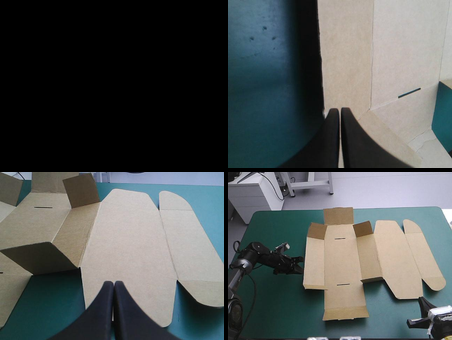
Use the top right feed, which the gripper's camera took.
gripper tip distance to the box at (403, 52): 18.2 centimetres
